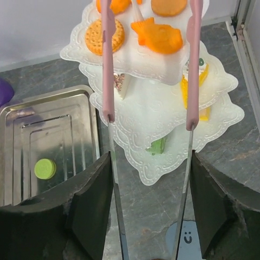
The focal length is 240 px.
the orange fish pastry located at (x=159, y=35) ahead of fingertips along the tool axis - 16 cm
